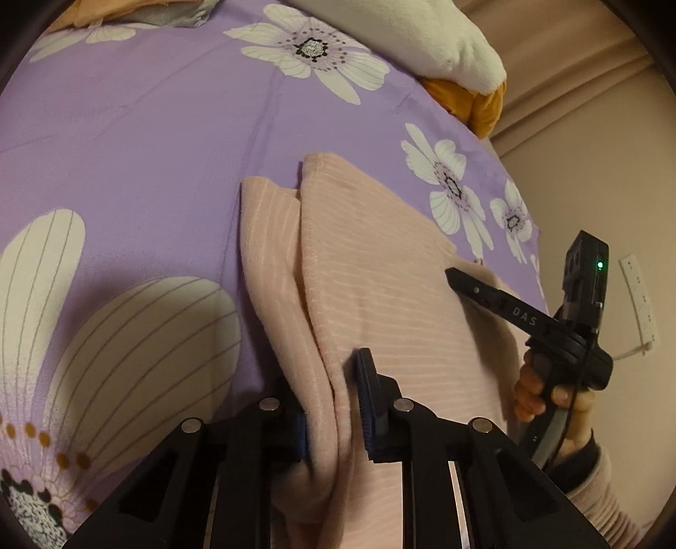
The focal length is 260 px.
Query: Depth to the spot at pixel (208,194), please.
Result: 107 millimeters.
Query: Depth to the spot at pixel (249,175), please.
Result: 126 millimeters.
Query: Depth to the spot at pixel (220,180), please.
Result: 114 millimeters.
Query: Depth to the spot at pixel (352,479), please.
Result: 89 millimeters.
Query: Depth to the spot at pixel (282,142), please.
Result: 152 millimeters.
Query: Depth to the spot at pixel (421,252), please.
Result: 192 millimeters.
